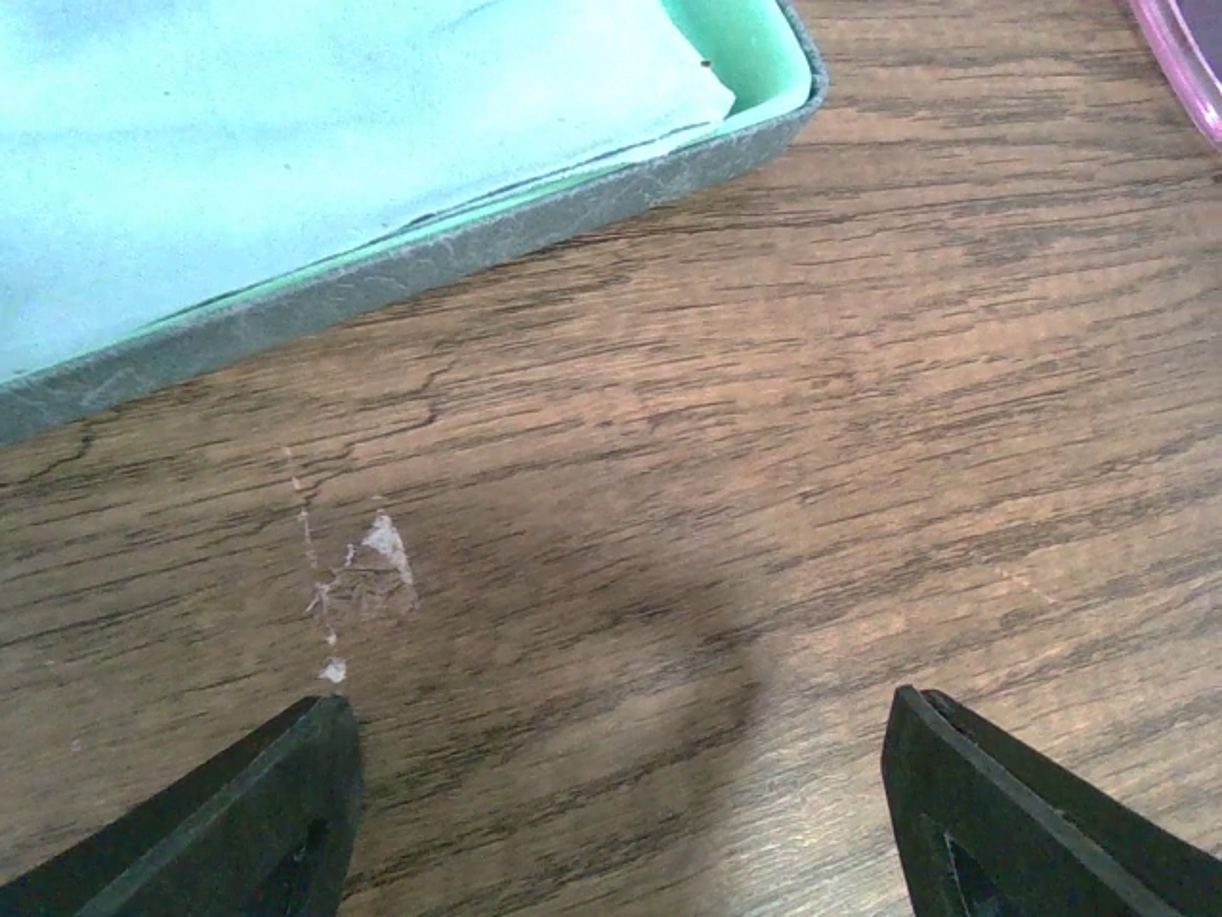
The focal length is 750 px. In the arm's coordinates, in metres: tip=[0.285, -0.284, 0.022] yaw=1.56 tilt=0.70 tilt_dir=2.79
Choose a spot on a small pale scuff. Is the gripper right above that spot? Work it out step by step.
Small pale scuff: at (384, 539)
Spot straight below the gripper: (598, 725)
Offset right in the picture ≈ -0.030 m
Offset up in the picture ≈ 0.026 m
Picture right, in the arm's axes = (cos(yaw), sin(yaw)) = (cos(1.56), sin(1.56)) = (0.011, 1.000)
Picture up, in the arm's axes = (-sin(yaw), cos(yaw)) = (-1.000, 0.011)
Move = offset right * picture right + offset up * picture up = -0.030 * (0.011, 1.000) + 0.026 * (-1.000, 0.011) = (-0.026, -0.030) m
New position = tip + move = (0.285, -0.284) + (-0.026, -0.030) = (0.259, -0.314) m
Distance to move = sqrt((-0.026)^2 + (-0.030)^2) = 0.040 m
Lined up (within 0.02 m)? 0.040 >= 0.02, so no
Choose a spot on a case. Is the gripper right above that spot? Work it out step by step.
Case: at (382, 172)
Spot straight below the gripper: (598, 725)
Offset right in the picture ≈ -0.034 m
Offset up in the picture ≈ 0.079 m
Picture right, in the arm's axes = (cos(yaw), sin(yaw)) = (cos(1.56), sin(1.56)) = (0.011, 1.000)
Picture up, in the arm's axes = (-sin(yaw), cos(yaw)) = (-1.000, 0.011)
Move = offset right * picture right + offset up * picture up = -0.034 * (0.011, 1.000) + 0.079 * (-1.000, 0.011) = (-0.079, -0.033) m
New position = tip + move = (0.285, -0.284) + (-0.079, -0.033) = (0.206, -0.317) m
Distance to move = sqrt((-0.079)^2 + (-0.033)^2) = 0.086 m
Lined up (within 0.02 m)? 0.086 >= 0.02, so no
